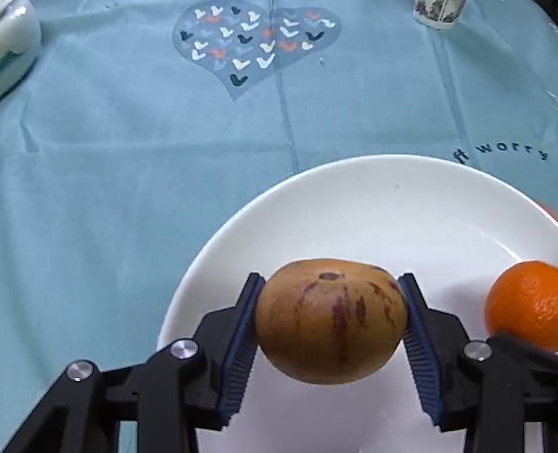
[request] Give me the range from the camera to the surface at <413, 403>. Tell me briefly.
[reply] About 162 millimetres from the camera.
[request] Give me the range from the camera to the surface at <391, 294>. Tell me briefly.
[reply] About 96 millimetres from the camera.
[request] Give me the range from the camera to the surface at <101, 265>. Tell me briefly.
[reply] About 199 millimetres from the camera.
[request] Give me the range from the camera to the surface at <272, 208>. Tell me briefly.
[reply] About 184 millimetres from the camera.
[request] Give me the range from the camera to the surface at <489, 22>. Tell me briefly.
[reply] About 343 millimetres from the camera.
